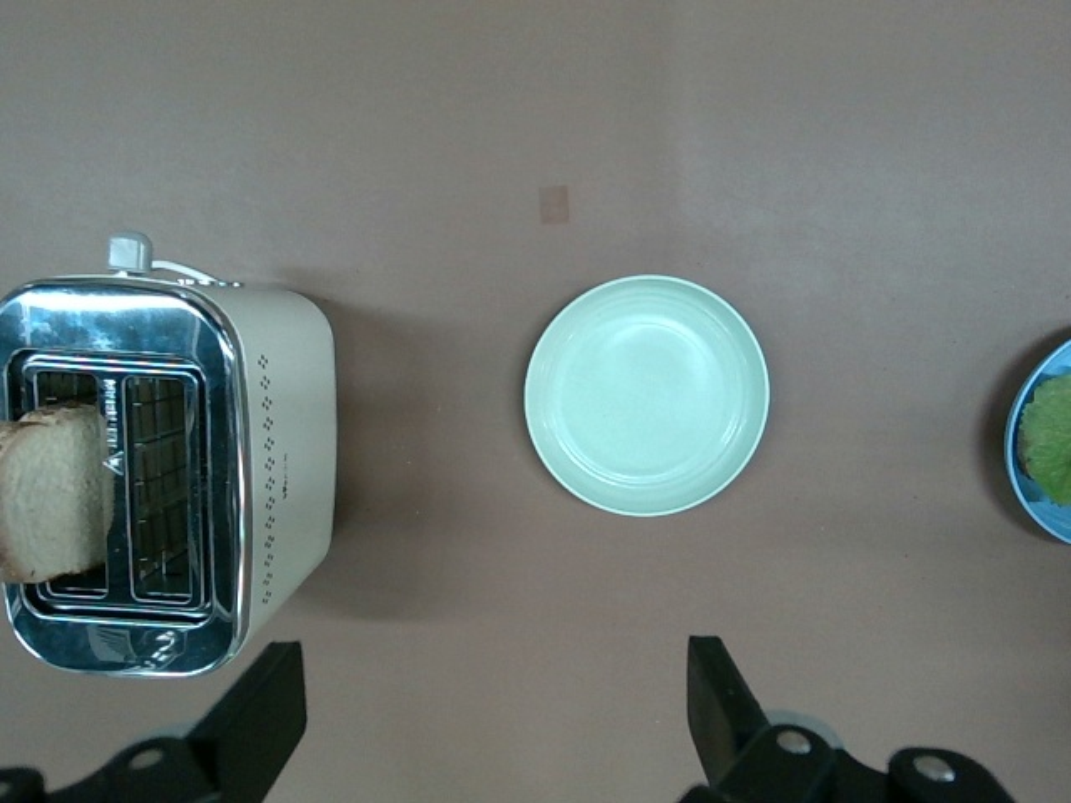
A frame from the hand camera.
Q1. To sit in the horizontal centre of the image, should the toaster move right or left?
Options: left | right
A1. right

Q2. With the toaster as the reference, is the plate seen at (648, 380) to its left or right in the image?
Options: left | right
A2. right

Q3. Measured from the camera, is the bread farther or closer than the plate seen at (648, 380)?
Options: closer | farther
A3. closer

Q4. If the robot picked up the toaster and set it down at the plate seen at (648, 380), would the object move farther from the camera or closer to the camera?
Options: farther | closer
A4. farther

